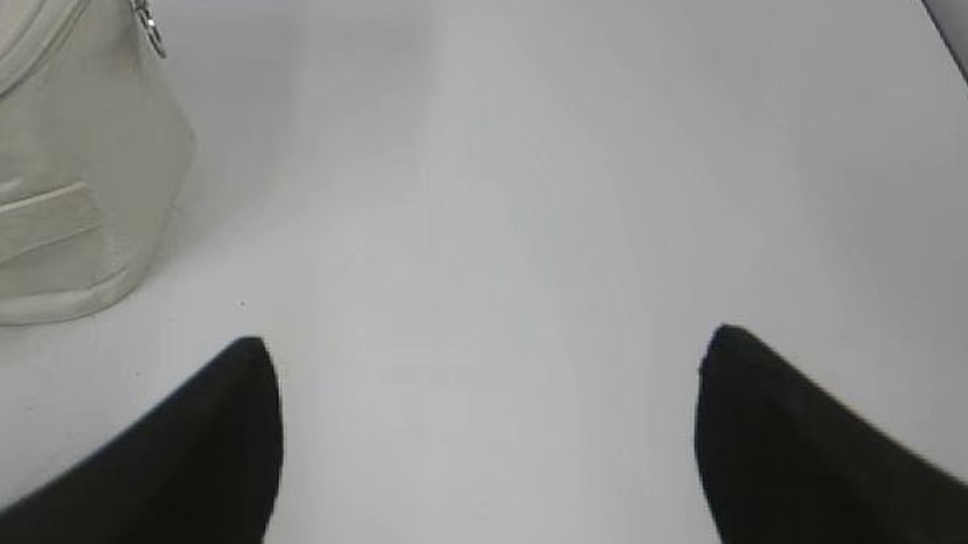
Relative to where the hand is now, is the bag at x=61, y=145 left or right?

left

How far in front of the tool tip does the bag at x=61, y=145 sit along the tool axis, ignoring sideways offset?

18.6 centimeters

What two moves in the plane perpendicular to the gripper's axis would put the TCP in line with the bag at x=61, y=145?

15.3 centimeters left, then 2.1 centimeters down

